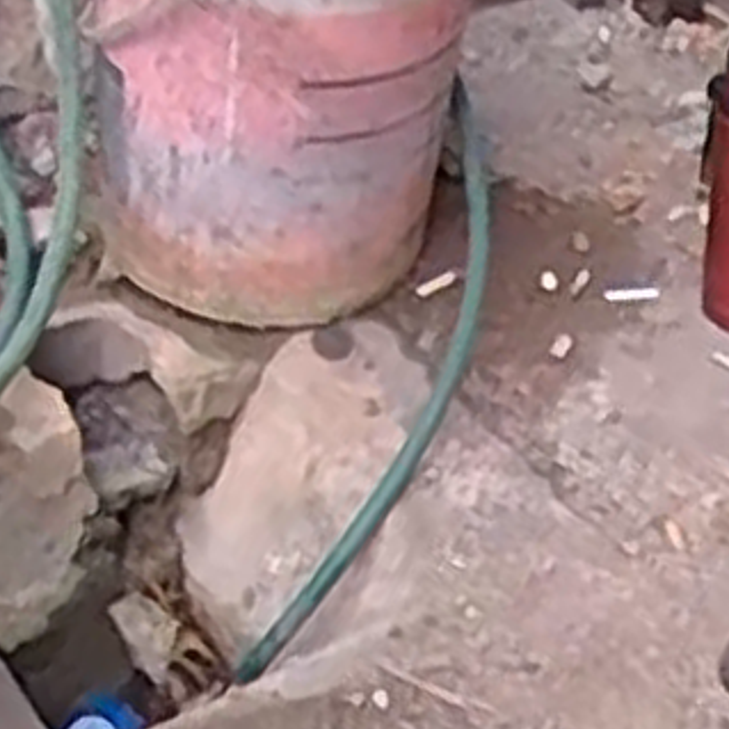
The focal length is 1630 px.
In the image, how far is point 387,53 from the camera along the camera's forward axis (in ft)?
3.729

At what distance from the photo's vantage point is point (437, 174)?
1351 mm

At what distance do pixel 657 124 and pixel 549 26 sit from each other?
0.171m

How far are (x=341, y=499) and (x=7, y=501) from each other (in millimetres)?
236

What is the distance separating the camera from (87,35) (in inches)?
48.15

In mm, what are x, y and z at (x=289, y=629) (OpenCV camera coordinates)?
(-51, 180, 1114)

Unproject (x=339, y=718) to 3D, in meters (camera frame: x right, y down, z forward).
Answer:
(-0.015, 0.213, 0.990)

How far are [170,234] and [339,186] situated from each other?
0.456 feet

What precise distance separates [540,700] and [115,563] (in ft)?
1.317

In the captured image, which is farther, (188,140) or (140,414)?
(140,414)

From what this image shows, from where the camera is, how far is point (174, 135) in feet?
3.836

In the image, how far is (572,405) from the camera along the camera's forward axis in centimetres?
122.3

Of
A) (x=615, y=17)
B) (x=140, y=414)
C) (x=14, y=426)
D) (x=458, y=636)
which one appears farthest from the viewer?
(x=615, y=17)

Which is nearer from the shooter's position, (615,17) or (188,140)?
(188,140)

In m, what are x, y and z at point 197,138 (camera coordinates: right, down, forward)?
(-0.120, -0.163, 1.164)

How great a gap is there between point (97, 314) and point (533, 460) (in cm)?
36.4

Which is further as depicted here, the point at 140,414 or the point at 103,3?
the point at 140,414

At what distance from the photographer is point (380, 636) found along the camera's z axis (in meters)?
1.045

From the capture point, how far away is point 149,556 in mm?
1279

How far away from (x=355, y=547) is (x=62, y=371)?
27.5 centimetres

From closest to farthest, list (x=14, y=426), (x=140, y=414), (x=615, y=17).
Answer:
(x=14, y=426) < (x=140, y=414) < (x=615, y=17)

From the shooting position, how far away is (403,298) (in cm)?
129.0

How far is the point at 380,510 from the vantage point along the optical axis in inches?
44.12
